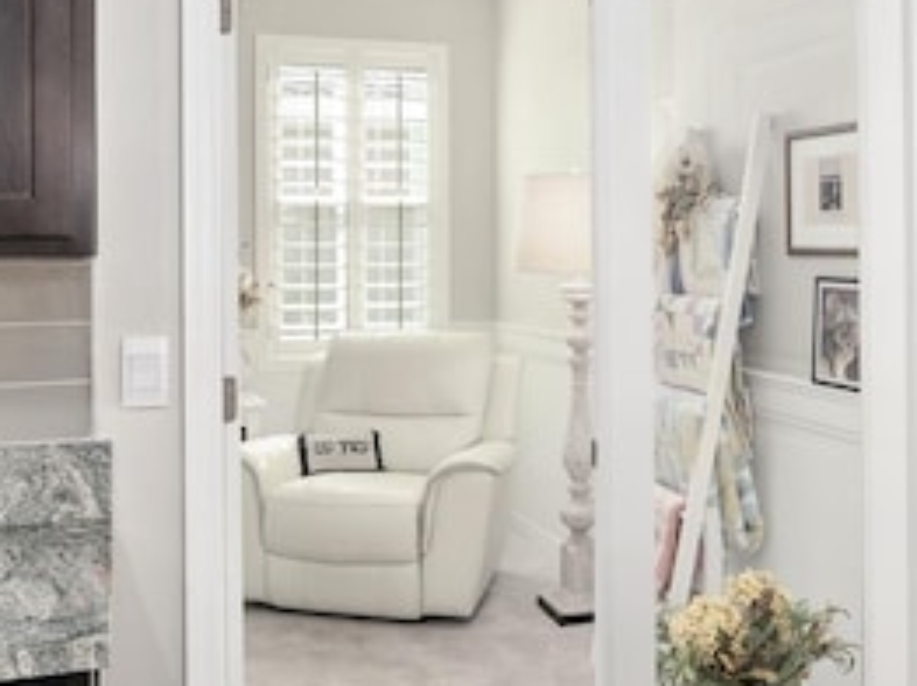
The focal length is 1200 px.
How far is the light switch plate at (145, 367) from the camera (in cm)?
205.7
